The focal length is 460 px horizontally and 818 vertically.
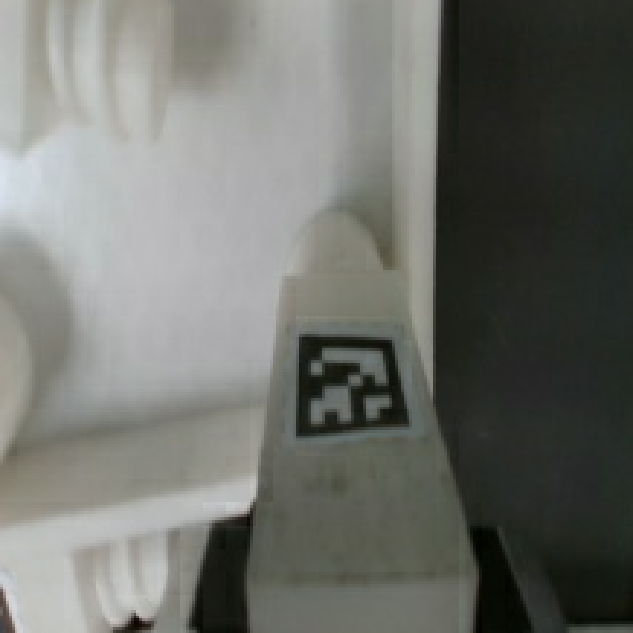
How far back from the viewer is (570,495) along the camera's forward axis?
0.580ft

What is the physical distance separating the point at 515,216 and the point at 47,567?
0.525 ft

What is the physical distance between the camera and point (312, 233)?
14.2 cm

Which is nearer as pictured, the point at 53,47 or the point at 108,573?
the point at 53,47

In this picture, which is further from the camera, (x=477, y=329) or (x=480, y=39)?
(x=477, y=329)

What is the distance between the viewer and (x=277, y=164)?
14.1 cm

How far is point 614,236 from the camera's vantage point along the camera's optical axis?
15.4cm

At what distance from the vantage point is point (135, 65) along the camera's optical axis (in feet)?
0.367

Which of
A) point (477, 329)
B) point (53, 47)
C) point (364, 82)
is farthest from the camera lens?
point (477, 329)

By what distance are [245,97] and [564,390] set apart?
12.7 centimetres

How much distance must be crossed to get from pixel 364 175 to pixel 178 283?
0.204 feet

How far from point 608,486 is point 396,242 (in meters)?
0.106

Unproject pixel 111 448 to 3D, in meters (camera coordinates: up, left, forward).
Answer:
(-0.025, 0.069, 0.156)

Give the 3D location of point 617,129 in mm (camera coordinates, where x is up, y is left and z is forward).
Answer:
(34, -97, 146)

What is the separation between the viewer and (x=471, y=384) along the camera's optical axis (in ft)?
0.538

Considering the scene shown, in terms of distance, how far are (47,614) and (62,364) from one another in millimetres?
44

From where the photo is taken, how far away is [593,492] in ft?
0.582

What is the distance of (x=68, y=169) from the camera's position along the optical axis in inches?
5.38

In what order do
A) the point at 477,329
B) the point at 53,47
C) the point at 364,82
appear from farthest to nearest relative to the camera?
the point at 477,329 > the point at 364,82 > the point at 53,47

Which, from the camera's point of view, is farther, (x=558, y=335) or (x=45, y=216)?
(x=558, y=335)

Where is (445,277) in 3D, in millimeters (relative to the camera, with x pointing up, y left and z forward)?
(7, -44, 154)

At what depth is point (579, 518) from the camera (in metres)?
0.180

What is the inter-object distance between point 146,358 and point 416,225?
0.297 ft
